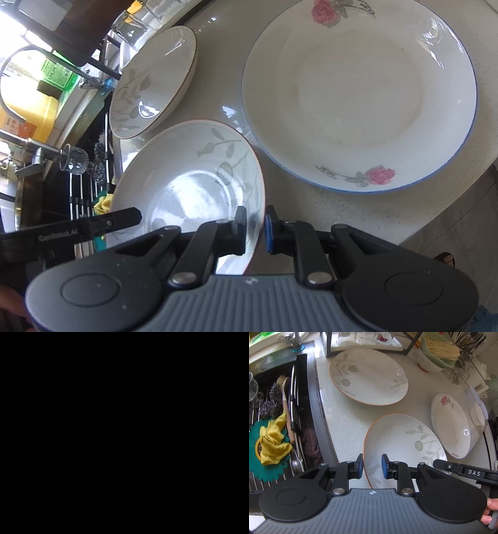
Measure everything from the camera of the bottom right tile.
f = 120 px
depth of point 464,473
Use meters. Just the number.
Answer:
0.142
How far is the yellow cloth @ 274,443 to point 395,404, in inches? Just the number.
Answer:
12.0
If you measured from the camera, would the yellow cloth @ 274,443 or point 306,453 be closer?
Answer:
yellow cloth @ 274,443
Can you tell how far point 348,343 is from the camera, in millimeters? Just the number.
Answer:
283
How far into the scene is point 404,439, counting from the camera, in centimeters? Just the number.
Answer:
21.5
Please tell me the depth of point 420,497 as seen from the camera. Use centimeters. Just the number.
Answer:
5.2
